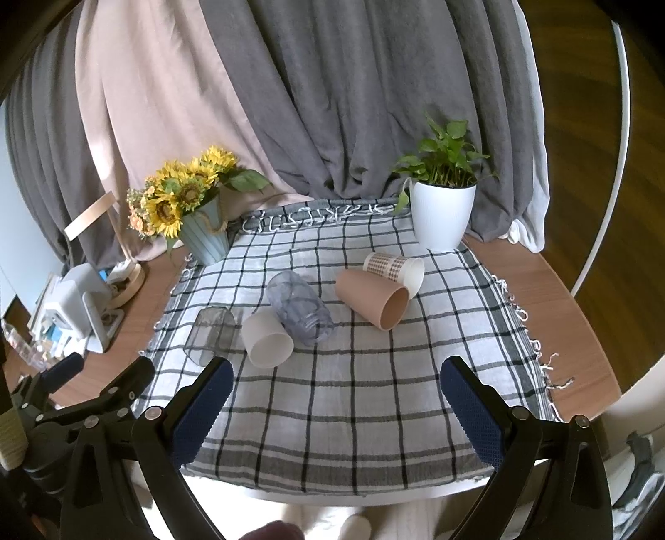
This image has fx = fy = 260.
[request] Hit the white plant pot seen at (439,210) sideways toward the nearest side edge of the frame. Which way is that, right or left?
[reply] right
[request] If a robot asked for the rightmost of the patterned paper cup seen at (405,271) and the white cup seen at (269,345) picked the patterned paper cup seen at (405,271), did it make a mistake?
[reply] no
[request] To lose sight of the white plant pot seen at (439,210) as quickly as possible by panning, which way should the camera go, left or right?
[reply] left
